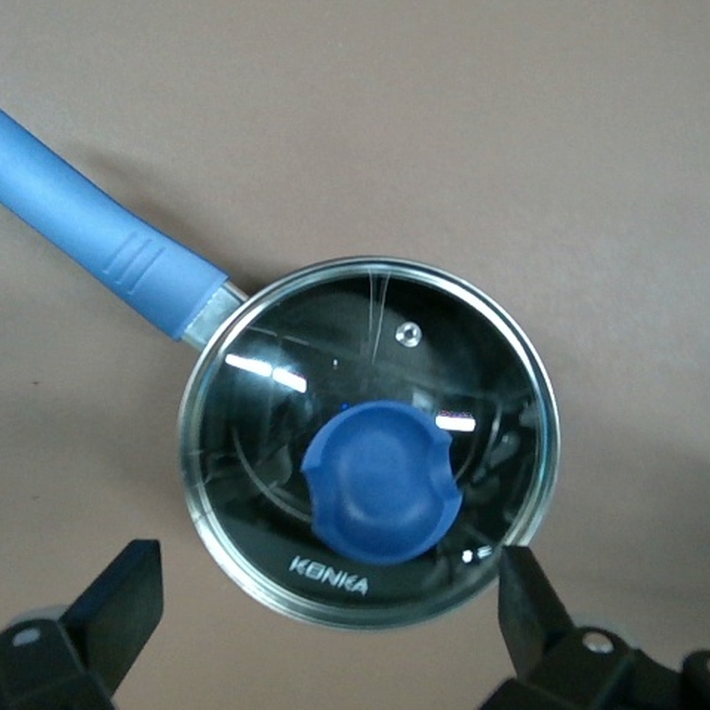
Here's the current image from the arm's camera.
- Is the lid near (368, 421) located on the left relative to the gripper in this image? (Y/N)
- N
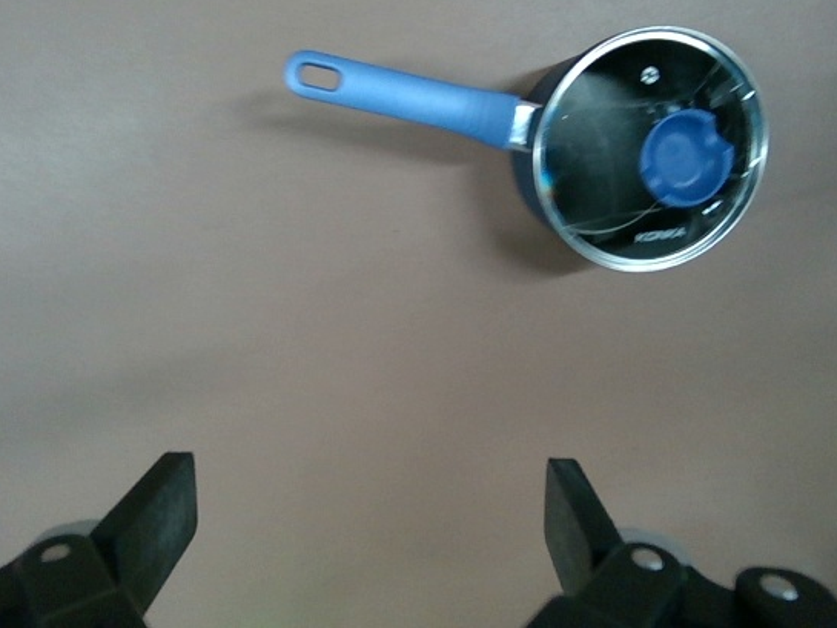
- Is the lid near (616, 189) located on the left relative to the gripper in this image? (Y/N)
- N
